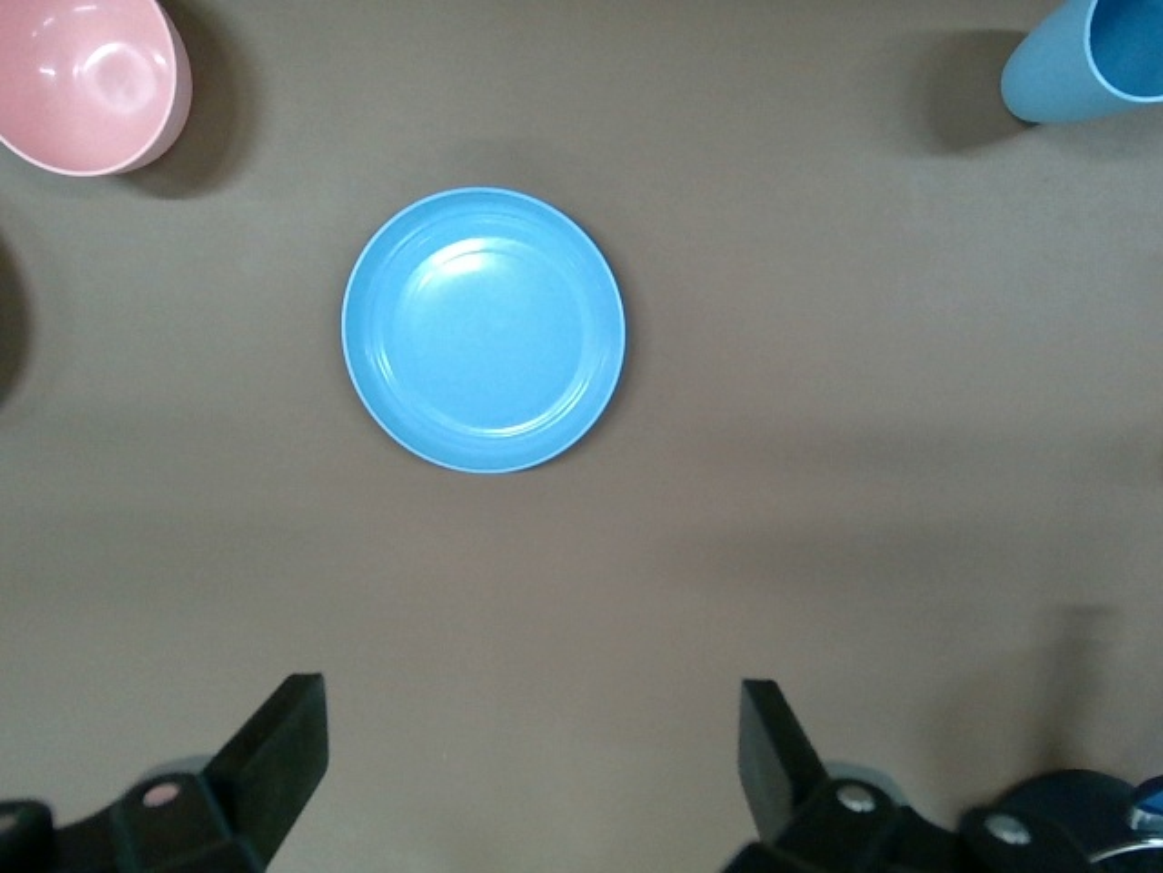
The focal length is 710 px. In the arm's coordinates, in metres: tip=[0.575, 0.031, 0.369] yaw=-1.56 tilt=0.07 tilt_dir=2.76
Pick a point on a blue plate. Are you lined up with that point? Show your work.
Blue plate: pixel (482, 304)
Spot straight below the gripper: (579, 432)
Error right in the picture ≈ -0.070 m
Error up in the picture ≈ 0.092 m
Picture right, in the arm's axes = (cos(yaw), sin(yaw)) = (cos(-1.56), sin(-1.56)) = (0.011, -1.000)
Picture up, in the arm's axes = (-sin(yaw), cos(yaw)) = (1.000, 0.011)
Move = error right · picture right + error up · picture up = -0.070 · (0.011, -1.000) + 0.092 · (1.000, 0.011) = (0.091, 0.071) m
New position = tip + move = (0.575, 0.031) + (0.091, 0.071) = (0.666, 0.102) m
Length of the move = √(0.091² + 0.071²) = 0.115 m
Lined up (within 0.02 m)? 0.115 ≥ 0.02, so no
